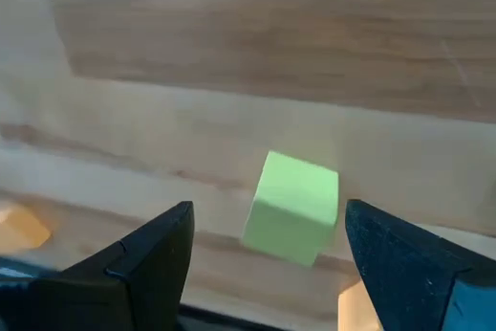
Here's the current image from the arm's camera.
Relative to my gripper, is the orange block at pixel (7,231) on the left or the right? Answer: Left
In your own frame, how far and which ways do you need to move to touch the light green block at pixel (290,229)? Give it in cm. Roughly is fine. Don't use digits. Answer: Right one centimetre, down one centimetre, forward zero centimetres
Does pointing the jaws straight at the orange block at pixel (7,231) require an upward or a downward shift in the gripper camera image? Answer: Down
